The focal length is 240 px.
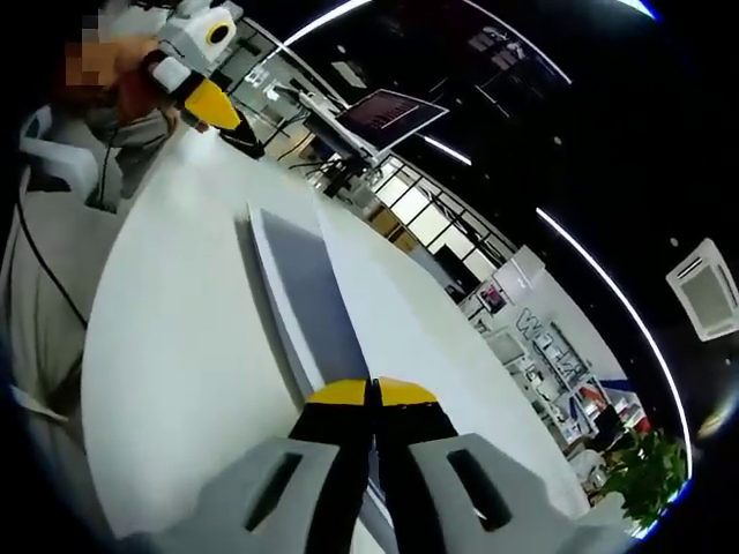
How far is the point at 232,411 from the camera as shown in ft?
0.251

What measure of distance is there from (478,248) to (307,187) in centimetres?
547.9

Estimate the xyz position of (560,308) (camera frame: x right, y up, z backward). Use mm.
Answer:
(3919, -730, -3848)

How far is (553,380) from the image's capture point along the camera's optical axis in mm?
3456

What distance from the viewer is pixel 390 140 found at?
0.527 meters

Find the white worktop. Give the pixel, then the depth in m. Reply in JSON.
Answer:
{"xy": [173, 346], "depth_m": 0.074}

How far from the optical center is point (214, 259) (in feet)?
0.438

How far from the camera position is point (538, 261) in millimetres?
4395

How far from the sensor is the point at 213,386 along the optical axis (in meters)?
0.078

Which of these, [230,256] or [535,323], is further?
[535,323]

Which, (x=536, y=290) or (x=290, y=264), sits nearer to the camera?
(x=290, y=264)

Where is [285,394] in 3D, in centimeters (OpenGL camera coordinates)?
(-4.2, -6.1, -10.6)

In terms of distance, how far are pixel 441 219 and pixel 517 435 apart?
5532 millimetres

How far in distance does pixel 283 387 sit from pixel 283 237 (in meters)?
0.135

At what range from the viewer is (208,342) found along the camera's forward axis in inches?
3.61

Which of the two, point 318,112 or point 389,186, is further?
point 389,186

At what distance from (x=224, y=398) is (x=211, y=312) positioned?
0.048 m

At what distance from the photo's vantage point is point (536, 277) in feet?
14.292
